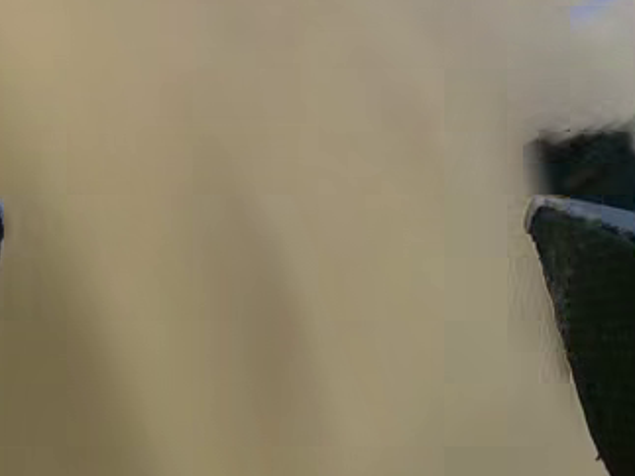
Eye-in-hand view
### How far into the scene is pixel 136,390, counting from the camera?
approx. 133 millimetres

### Which of pixel 539,221 and pixel 199,213 is at the greater distance from the camera?
pixel 199,213

### For this image, determine the depth of pixel 213,366.
approx. 153 millimetres

### Is it more than 400 millimetres from the camera to pixel 229,233? (yes/no)
no

### Could you estimate how far pixel 622,461 is from the camera?
approx. 88 millimetres

### I need to know: is pixel 584,278 over 55 millimetres from the camera? (yes/no)
yes

